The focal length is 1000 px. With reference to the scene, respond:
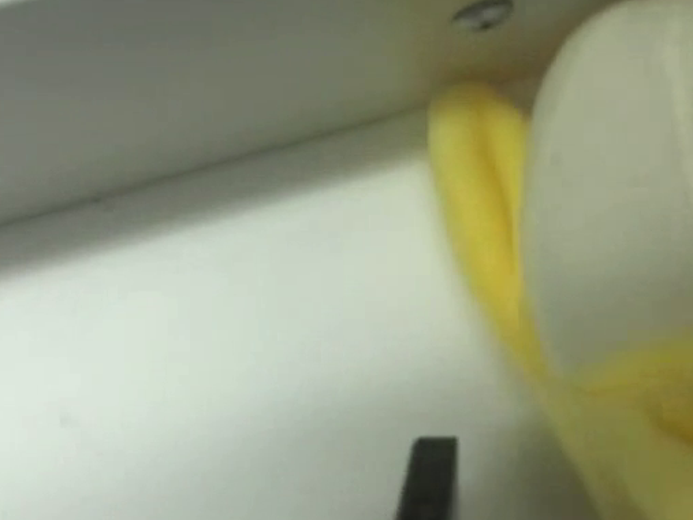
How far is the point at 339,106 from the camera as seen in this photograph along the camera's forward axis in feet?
0.58

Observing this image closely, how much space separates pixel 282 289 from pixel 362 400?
2.6cm

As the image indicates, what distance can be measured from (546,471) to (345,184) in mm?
67

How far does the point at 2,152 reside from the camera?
0.508ft

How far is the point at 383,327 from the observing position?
194 millimetres

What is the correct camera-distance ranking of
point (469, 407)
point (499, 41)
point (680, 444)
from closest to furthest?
point (680, 444) → point (499, 41) → point (469, 407)

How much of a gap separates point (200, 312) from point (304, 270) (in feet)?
0.07

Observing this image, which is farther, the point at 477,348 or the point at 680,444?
the point at 477,348

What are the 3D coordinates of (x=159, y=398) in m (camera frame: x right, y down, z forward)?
(-0.035, 0.026, 0.195)

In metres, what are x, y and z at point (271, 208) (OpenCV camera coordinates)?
(-0.014, -0.009, 0.196)

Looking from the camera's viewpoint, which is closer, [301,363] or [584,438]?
[584,438]

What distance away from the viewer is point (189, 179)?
0.645 feet

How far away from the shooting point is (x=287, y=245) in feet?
0.64

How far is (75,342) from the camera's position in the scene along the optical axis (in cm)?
19.7

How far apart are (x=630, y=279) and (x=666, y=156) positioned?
1.9 centimetres

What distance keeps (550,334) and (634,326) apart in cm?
1.4

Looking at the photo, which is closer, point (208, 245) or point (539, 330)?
point (539, 330)

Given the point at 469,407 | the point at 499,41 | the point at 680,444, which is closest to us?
the point at 680,444

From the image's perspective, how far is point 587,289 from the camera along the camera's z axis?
147mm

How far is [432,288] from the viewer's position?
193 millimetres

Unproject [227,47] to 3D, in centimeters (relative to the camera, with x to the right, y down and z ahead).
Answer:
(-1.5, -2.7, 13.6)

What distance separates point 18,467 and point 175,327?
3.9 centimetres

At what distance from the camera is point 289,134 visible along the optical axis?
0.19 metres
